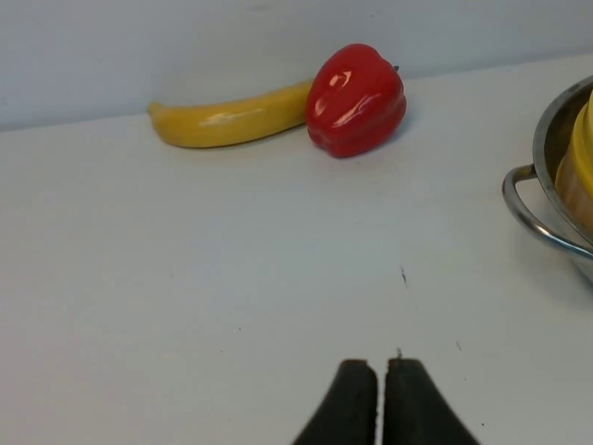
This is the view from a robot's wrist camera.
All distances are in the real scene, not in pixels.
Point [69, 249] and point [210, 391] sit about 175 millimeters from each other.
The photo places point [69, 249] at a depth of 510 millimeters.
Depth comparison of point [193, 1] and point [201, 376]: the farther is point [193, 1].
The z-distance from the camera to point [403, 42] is 630 millimeters.
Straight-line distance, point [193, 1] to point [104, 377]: 322 millimeters.
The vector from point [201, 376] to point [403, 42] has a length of 376 millimeters.
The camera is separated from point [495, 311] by 427 millimeters.
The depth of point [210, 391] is 403 millimeters.
